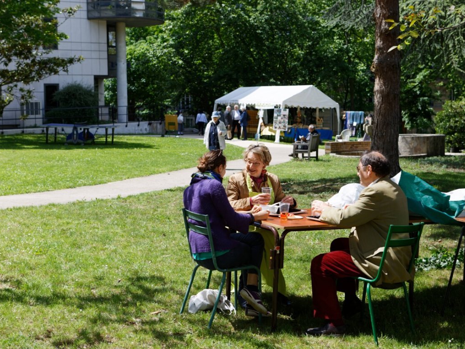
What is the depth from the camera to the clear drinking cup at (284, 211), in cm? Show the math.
Edges: (284, 202), (283, 219)
Actual size across the view ≈ 14.4 cm
Size in the image = √((284 − 283)² + (219 − 202)²) = 17 px
Focal length ≈ 640 px
Distance from the camera = focal length × actual size ÷ size in the image = 640 × 14.4 ÷ 17 = 542.1 cm
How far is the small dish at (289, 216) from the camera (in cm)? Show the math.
Edges: (278, 216), (302, 216)
Actual size across the view ≈ 21.3 cm
Size in the image = 302 − 278 = 24 px
Distance from the camera = focal length × actual size ÷ size in the image = 640 × 21.3 ÷ 24 = 568.0 cm
